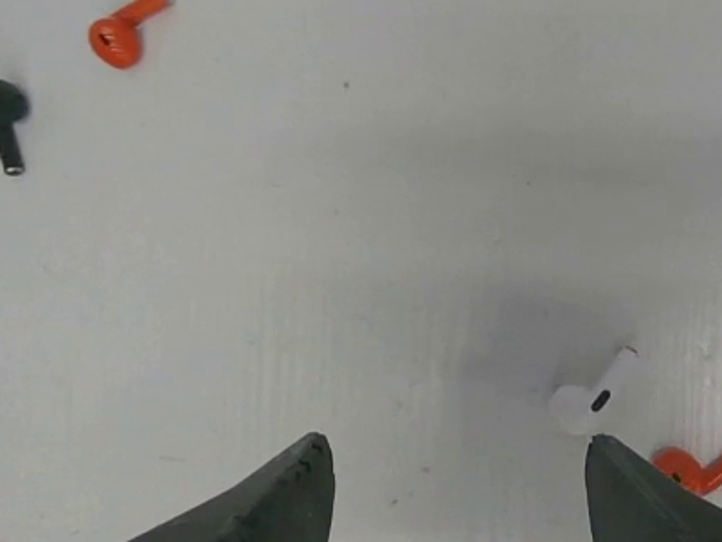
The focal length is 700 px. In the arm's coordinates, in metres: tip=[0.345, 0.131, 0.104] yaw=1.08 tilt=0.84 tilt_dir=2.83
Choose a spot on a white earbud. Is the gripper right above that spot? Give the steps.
White earbud: pixel (578, 406)
Spot straight below the gripper: (510, 403)
Error right in the picture ≈ 0.023 m
Error up in the picture ≈ 0.000 m
Picture right, in the arm's axes = (cos(yaw), sin(yaw)) = (cos(1.08), sin(1.08)) = (0.471, 0.882)
Picture up, in the arm's axes = (-sin(yaw), cos(yaw)) = (-0.882, 0.471)
Move = error right · picture right + error up · picture up = 0.023 · (0.471, 0.882) + 0.000 · (-0.882, 0.471) = (0.011, 0.020) m
New position = tip + move = (0.345, 0.131) + (0.011, 0.020) = (0.356, 0.151) m
Length of the move = √(0.011² + 0.020²) = 0.023 m
Lined up (within 0.02 m)? 0.023 ≥ 0.02, so no
